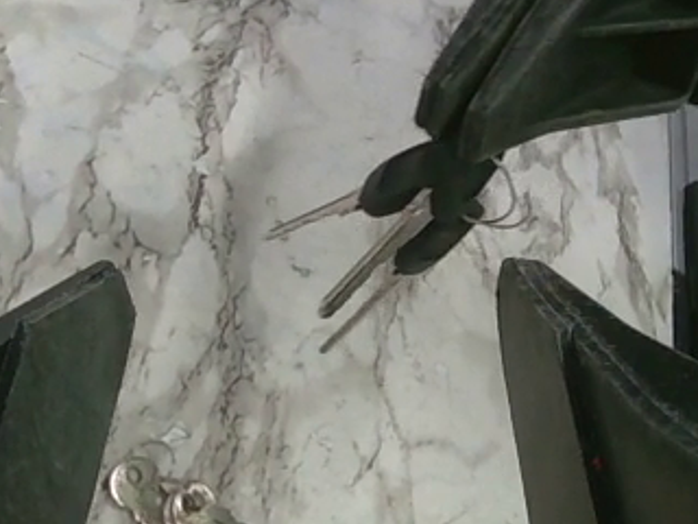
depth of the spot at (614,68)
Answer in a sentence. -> I'd say 0.210 m.
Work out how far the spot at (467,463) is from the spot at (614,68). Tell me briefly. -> About 0.241 m.
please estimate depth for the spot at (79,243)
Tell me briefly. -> Depth: 0.340 m.
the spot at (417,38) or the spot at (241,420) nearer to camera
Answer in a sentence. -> That's the spot at (241,420).
